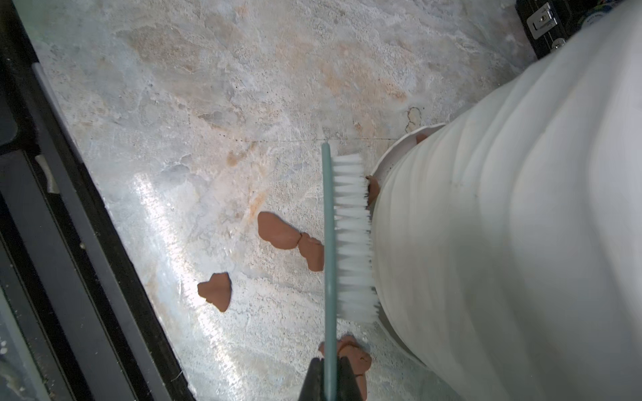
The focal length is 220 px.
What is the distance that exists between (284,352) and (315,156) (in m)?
0.161

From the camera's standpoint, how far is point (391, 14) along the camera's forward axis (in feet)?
0.710

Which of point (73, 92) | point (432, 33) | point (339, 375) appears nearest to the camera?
point (339, 375)

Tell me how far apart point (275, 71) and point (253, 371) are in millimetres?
238

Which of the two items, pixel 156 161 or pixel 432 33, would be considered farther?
pixel 432 33

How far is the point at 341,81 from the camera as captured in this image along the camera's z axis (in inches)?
8.10

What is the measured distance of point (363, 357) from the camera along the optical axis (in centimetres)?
20.3

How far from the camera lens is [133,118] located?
0.555ft

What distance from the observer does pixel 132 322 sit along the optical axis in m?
0.168

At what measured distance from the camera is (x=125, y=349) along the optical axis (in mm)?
167

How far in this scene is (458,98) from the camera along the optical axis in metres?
0.236

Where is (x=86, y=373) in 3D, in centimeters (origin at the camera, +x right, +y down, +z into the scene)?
(-17.1, 11.7, 16.2)

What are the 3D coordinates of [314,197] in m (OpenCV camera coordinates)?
(-0.008, -0.001, 0.200)

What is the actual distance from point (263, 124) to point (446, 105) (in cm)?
18.5

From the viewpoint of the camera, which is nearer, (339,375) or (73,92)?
(339,375)

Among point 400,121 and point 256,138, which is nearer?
point 256,138

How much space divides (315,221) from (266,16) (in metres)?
0.169

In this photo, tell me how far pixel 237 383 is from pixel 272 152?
0.594 feet

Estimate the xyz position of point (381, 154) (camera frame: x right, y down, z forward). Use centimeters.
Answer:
(5.5, -3.9, 21.5)

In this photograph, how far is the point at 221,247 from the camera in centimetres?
18.3

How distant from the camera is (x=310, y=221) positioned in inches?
7.84

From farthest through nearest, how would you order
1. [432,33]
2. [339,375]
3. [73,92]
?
[432,33] > [73,92] > [339,375]

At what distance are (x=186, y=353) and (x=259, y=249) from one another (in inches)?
3.66
